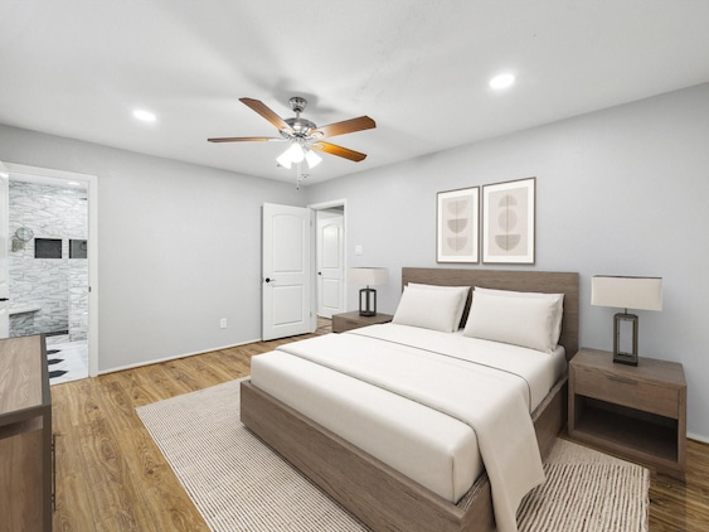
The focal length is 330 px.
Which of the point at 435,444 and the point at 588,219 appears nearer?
the point at 435,444

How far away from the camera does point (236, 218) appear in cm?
461

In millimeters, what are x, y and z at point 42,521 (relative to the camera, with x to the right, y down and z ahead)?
(-1018, 834, 1102)

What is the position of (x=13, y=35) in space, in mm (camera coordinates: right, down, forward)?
(-1867, -1261, 1848)

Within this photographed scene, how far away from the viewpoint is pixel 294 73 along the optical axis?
7.02 feet

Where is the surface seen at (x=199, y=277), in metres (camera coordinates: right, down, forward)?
(-2.00, 0.15, 4.30)

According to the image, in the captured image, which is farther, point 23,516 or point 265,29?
point 265,29

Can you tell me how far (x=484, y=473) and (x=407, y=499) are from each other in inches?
14.1

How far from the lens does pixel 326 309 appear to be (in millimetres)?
6917

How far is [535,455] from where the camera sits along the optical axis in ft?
5.46

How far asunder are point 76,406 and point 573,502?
3.70m

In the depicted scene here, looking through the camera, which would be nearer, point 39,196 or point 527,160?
point 527,160

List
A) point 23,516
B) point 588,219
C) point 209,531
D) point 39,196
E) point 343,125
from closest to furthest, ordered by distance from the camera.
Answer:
point 23,516 → point 209,531 → point 343,125 → point 588,219 → point 39,196

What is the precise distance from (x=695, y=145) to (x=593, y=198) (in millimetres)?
653

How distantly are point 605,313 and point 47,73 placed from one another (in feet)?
14.4

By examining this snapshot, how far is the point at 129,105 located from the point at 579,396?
4169 mm

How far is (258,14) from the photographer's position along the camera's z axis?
5.38 ft

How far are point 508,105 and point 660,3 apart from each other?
1068 mm

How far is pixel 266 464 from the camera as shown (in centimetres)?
204

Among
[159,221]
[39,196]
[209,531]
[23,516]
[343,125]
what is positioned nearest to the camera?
[23,516]

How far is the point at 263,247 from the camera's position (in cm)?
484

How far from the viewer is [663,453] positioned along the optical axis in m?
1.98

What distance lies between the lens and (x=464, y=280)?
337cm
